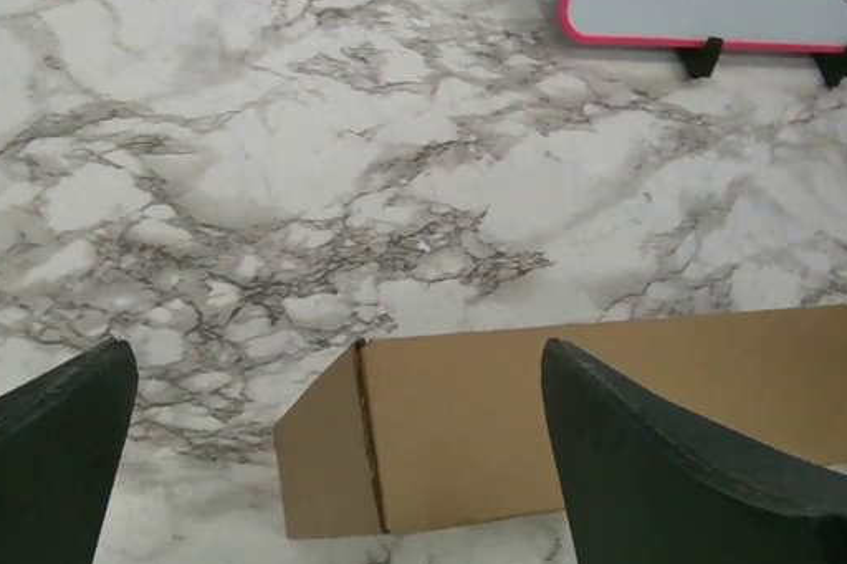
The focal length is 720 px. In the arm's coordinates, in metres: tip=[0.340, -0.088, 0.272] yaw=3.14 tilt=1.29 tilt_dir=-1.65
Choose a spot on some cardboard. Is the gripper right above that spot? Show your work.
Cardboard: at (414, 454)
Going straight down, the gripper lands at: (225, 490)
Offset right in the image ≈ 0.042 m
Offset up in the image ≈ -0.007 m (measured parallel to the ground, though from here the point appears above the landing spot)
Image right, in the arm's axes = (cos(yaw), sin(yaw)) = (cos(3.14), sin(3.14)) = (-1.000, 0.002)
Image up, in the arm's axes = (-sin(yaw), cos(yaw)) = (-0.002, -1.000)
Move = offset right × image right + offset up × image up = 0.042 × (-1.000, 0.002) + (-0.007) × (-0.002, -1.000) = (-0.042, 0.007) m
New position = tip + move = (0.340, -0.088) + (-0.042, 0.007) = (0.298, -0.081) m
Distance to move = √((-0.042)² + 0.007²) = 0.043 m
Lined up (within 0.02 m)? 0.043 ≥ 0.02, so no
